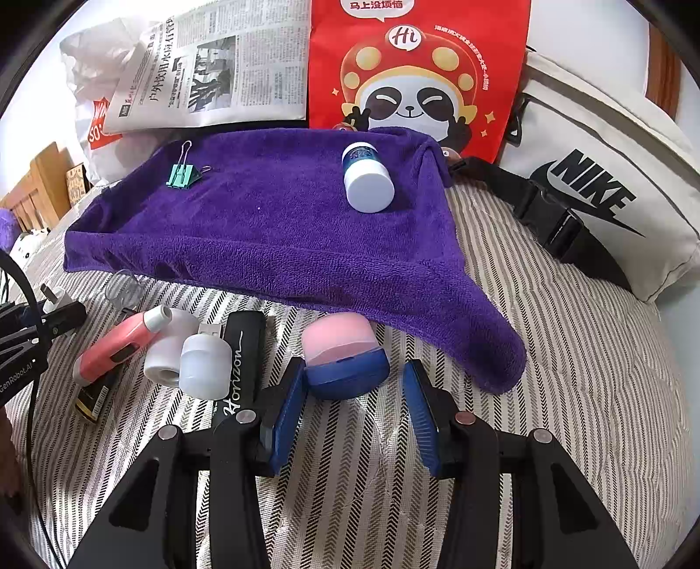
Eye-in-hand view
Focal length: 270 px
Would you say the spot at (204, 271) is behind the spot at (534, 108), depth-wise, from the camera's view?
No.

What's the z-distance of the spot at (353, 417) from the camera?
Around 11.1 centimetres.

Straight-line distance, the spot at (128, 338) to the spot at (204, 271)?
Around 5.7 centimetres.

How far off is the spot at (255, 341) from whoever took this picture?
Around 12.3 centimetres.

